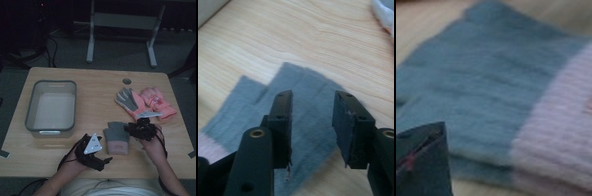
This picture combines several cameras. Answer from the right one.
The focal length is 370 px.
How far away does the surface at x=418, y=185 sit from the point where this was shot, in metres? 0.086 m
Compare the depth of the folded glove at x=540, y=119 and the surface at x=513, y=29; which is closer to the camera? the folded glove at x=540, y=119
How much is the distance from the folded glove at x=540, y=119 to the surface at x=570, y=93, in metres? 0.019 m
